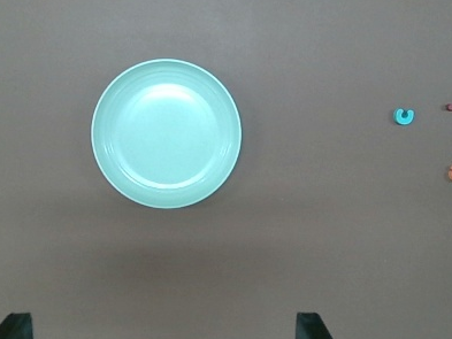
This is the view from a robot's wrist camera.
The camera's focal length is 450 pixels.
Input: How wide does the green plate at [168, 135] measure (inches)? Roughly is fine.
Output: 8
